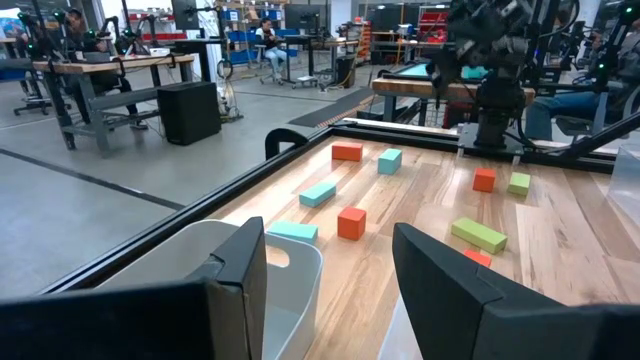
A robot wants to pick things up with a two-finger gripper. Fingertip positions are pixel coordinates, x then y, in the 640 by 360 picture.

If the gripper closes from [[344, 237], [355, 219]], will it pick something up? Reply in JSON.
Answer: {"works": true}

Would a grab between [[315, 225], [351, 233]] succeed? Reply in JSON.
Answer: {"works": false, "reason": "finger_hits_object"}

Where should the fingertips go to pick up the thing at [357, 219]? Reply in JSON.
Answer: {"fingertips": [[334, 223], [370, 233]]}

